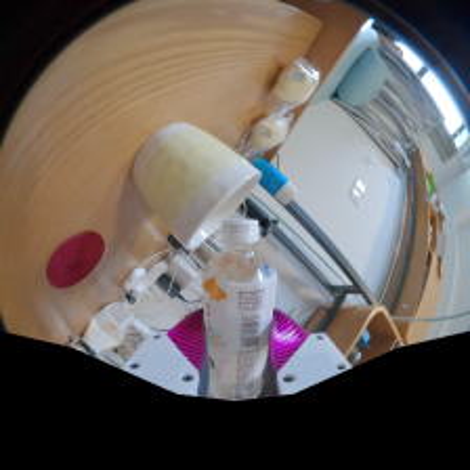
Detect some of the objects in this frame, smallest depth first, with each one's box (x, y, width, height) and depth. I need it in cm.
1. white cup: [132, 124, 128, 126]; 11.2 cm
2. plastic wrapped bun: [241, 113, 53, 44]; 23.6 cm
3. white charging cable: [124, 250, 46, 52]; 32.2 cm
4. blue and white tube: [248, 155, 50, 51]; 34.6 cm

